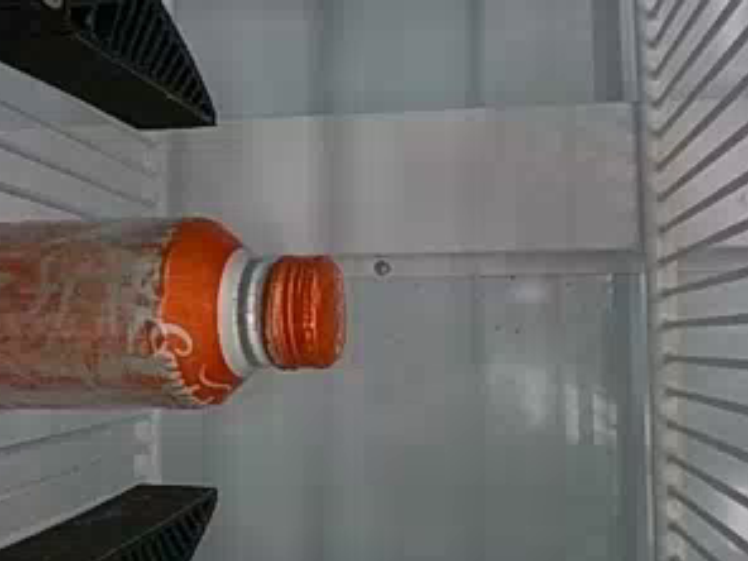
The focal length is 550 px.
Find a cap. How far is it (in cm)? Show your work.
Pixel: (309, 312)
Edge pixels: (304, 256), (304, 367)
Apparent span = 367 - 256 = 111 px
Physical span: about 3.5 cm
Distance = focal length * physical span / apparent span = 550 * 3.5 / 111 = 17.3 cm
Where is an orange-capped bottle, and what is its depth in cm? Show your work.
Pixel: (79, 314)
Edge pixels: (155, 221), (155, 405)
Apparent span = 405 - 221 = 184 px
Physical span: about 5.7 cm
Distance = focal length * physical span / apparent span = 550 * 5.7 / 184 = 17.0 cm
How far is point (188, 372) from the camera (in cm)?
16.1
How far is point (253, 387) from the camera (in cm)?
33.0
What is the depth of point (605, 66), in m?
0.333
